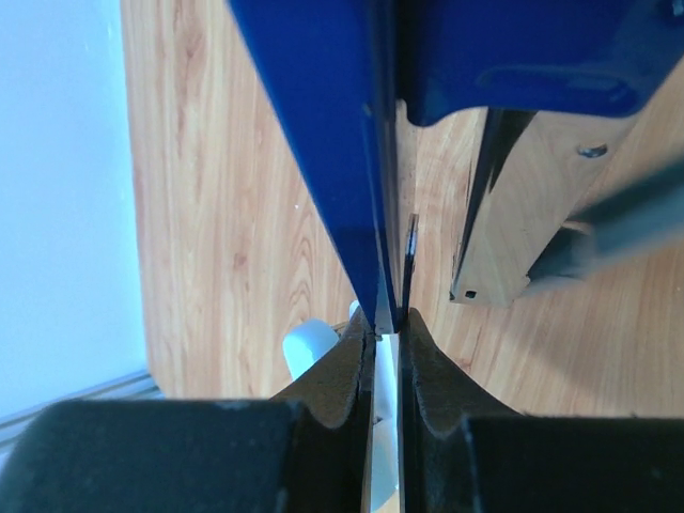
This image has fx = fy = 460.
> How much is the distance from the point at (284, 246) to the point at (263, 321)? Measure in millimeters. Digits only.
75
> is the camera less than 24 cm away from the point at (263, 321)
No
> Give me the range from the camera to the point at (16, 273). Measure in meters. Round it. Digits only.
0.53
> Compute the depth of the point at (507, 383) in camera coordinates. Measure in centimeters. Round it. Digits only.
19
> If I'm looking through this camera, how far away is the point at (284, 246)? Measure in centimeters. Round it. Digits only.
31
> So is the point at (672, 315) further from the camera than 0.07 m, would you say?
Yes
